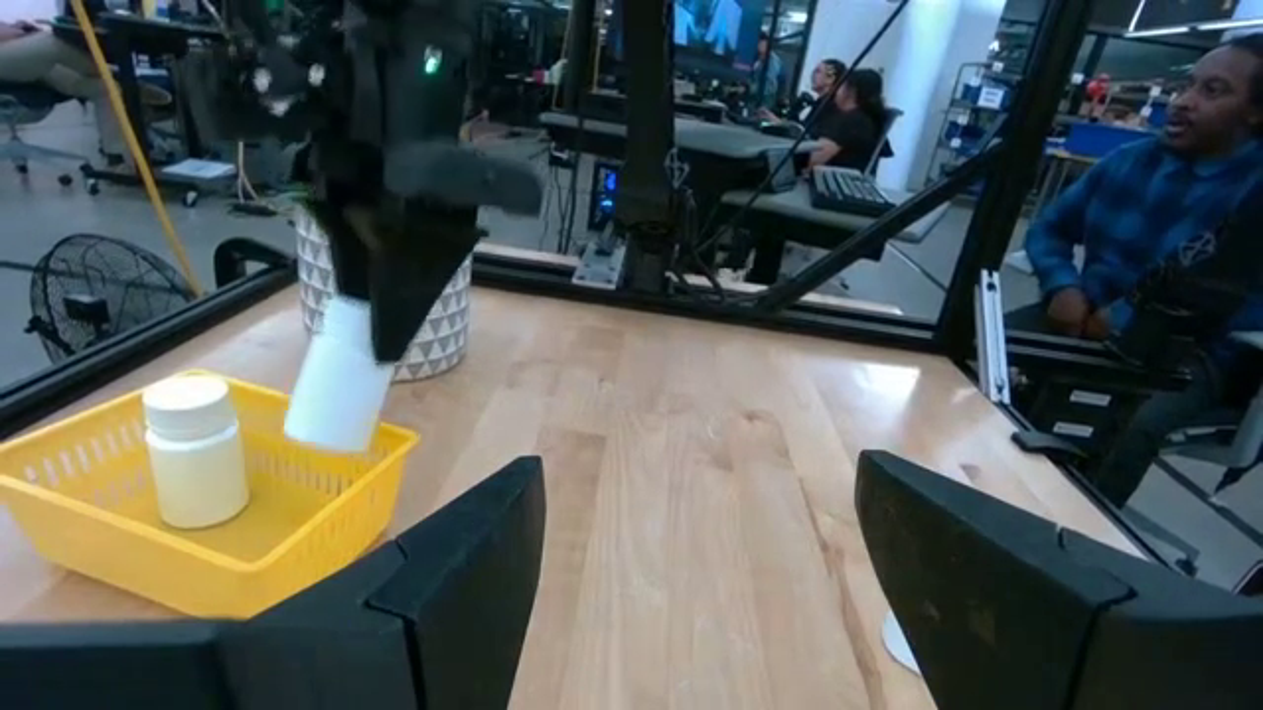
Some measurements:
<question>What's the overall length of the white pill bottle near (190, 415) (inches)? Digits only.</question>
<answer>3</answer>
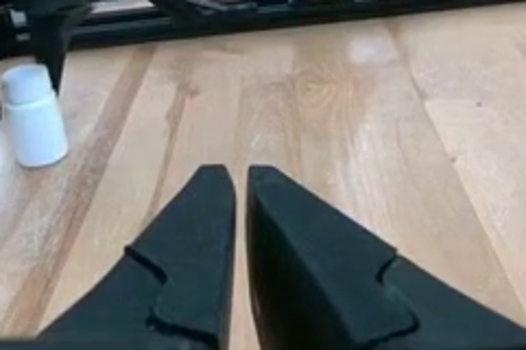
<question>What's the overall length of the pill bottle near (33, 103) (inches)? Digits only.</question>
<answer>3</answer>
